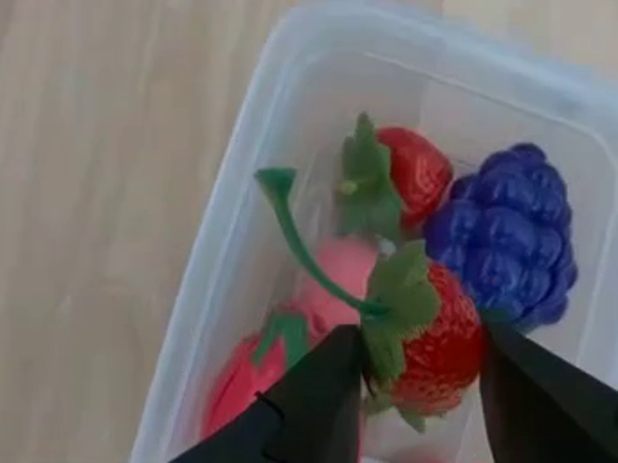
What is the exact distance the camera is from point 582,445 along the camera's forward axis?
0.203ft

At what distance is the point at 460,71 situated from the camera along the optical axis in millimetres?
211

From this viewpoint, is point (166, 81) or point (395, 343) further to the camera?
point (166, 81)

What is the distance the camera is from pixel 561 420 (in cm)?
6.7

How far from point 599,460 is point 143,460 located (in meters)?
0.17

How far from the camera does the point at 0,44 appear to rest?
201mm

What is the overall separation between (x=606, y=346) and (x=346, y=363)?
16.3 cm

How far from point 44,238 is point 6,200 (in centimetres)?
1.7

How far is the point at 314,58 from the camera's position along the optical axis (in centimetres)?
20.8

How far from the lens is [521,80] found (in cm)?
21.2

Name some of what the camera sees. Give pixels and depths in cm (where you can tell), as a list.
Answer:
- pink fruit (332,272)
- tupperware (323,67): 20.8 cm
- red strawberry (426,334): 9.2 cm

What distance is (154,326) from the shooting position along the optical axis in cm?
19.8

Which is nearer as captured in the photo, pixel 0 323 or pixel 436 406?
pixel 436 406

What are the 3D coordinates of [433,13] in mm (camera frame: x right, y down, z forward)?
(46, -79, 212)

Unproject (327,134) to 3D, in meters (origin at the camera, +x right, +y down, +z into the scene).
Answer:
(0.007, -0.034, 0.206)

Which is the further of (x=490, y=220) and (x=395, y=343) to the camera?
(x=490, y=220)

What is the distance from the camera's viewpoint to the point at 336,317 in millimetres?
171

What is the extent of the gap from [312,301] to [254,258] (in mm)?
34
